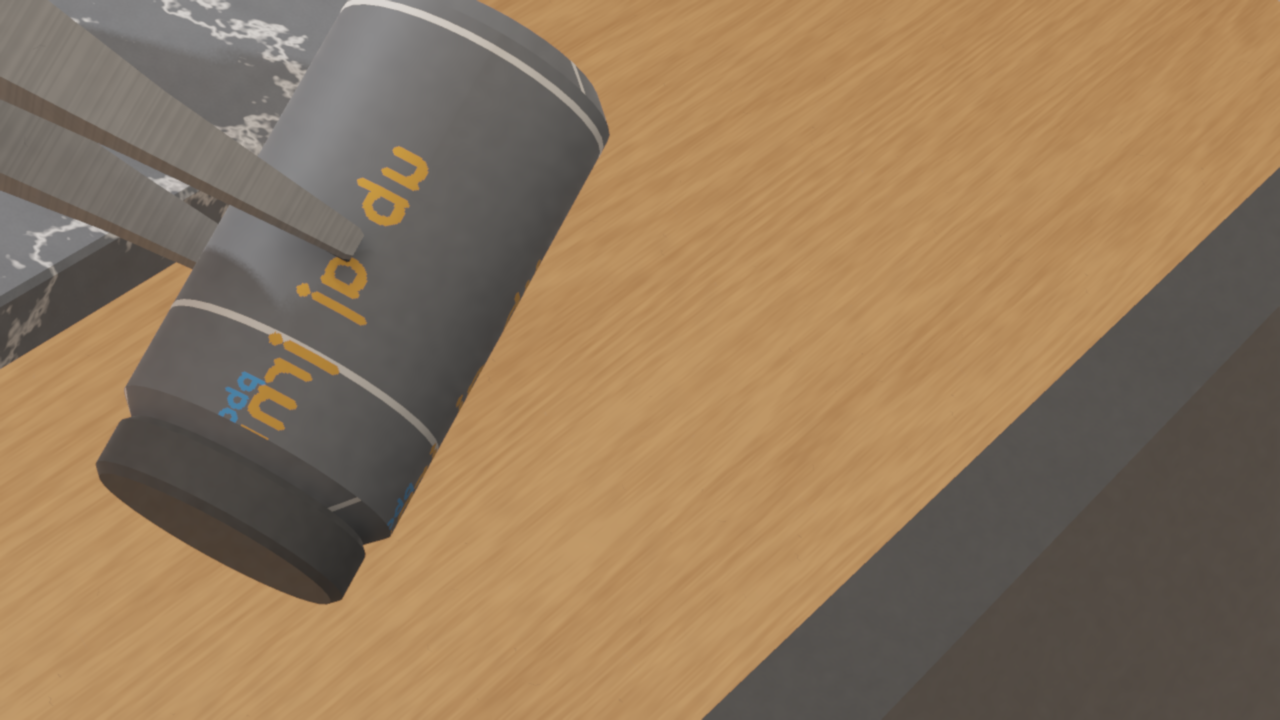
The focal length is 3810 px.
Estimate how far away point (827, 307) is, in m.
3.01
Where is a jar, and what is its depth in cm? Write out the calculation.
Pixel: (375, 345)
Endpoints: (205, 553), (511, 18)
Apparent size = √((511 - 205)² + (553 - 18)²) = 616 px
Real size ≈ 14.2 cm
Depth = focal length × real size / apparent size = 3810 × 14.2 / 616 = 87.8 cm
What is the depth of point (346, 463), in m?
0.84
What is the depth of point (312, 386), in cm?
83.6
